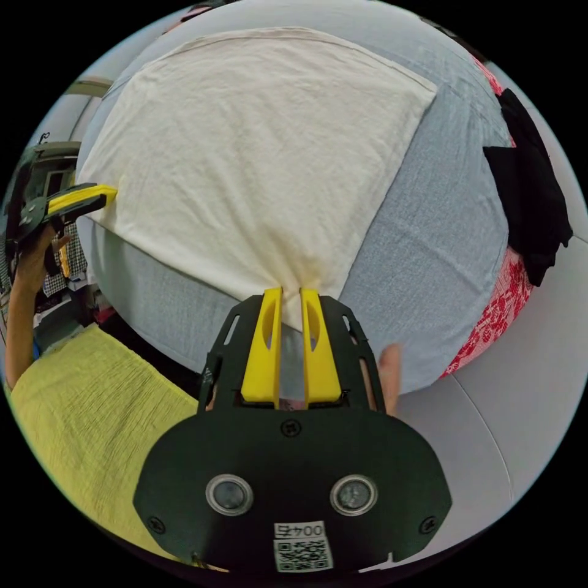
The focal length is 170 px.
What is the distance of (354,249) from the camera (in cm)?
23.7

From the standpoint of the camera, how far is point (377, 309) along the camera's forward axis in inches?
11.24

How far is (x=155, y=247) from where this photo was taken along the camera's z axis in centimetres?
25.2

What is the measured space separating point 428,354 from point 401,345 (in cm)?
9.7

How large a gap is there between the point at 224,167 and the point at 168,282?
25.1 cm

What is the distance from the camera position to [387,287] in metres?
0.27

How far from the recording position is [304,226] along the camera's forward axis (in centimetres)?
22.5

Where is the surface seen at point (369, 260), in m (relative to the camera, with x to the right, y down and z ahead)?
(0.116, -0.062, 0.257)

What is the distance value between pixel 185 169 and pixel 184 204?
6.3 cm

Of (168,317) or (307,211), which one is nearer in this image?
(307,211)

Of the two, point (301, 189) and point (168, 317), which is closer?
point (301, 189)

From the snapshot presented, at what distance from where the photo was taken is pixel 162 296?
318mm

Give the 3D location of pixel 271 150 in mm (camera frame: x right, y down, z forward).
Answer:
(-37, -213, 190)

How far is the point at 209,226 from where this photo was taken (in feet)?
0.79

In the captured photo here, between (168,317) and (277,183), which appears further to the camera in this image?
(168,317)

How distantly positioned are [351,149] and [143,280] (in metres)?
0.49

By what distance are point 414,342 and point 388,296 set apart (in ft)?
0.44

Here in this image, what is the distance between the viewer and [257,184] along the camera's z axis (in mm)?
209

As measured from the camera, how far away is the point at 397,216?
0.23m

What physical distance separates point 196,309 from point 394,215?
15.95 inches

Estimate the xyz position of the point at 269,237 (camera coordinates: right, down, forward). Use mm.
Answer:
(-39, -89, 237)
